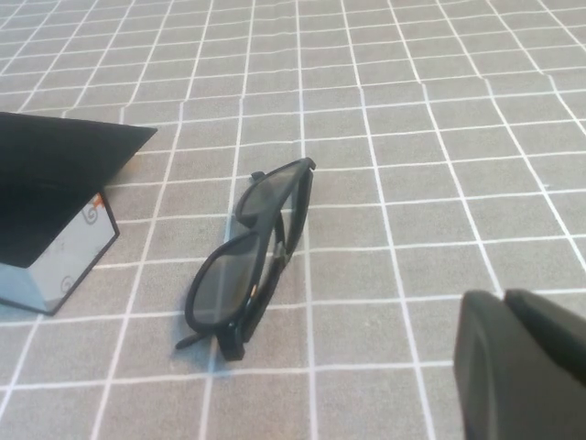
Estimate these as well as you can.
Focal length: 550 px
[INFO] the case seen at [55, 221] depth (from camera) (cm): 31
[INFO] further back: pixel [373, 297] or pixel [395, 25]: pixel [395, 25]
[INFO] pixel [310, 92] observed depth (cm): 46
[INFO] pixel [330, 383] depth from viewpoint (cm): 26
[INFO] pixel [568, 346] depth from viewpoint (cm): 9
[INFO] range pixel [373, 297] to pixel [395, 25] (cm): 36
